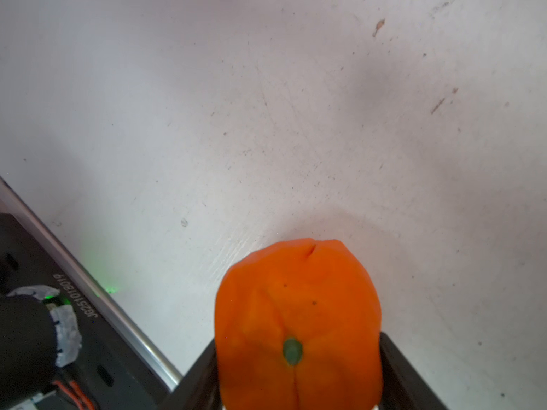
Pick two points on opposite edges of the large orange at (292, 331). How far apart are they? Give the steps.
True size ≈ 5.6 cm
Edges: (215, 331), (379, 331)
Size in pixels = 379 - 215 = 164 px
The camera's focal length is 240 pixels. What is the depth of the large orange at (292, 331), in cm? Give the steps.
Depth = focal length · true size / size in pixels = 240 · 5.6 / 164 = 8.2 cm
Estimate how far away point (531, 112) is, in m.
0.122
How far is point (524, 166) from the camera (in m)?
0.121
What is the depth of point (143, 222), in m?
0.167
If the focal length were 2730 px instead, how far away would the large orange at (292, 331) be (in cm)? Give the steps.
Depth = focal length · true size / size in pixels = 2730 · 5.6 / 164 = 93.2 cm
